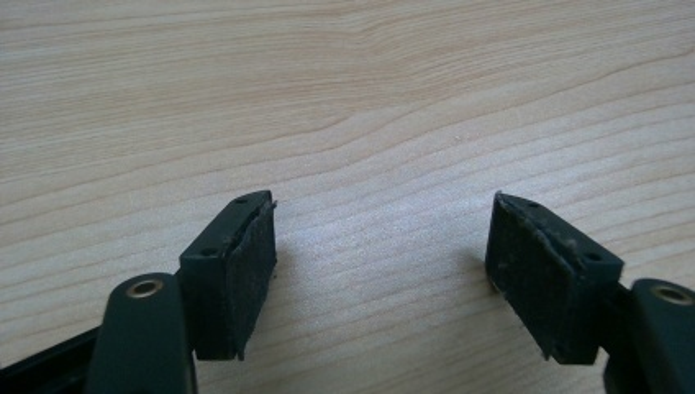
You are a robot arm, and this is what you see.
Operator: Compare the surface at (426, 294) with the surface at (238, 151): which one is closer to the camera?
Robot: the surface at (426, 294)
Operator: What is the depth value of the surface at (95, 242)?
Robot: 11.6 cm
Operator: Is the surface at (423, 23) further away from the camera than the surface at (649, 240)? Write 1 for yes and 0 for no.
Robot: 1
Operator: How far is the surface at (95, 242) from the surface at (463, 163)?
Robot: 12.9 cm
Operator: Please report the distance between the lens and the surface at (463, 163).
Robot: 13.2 cm
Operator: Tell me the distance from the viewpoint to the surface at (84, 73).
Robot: 15.1 cm
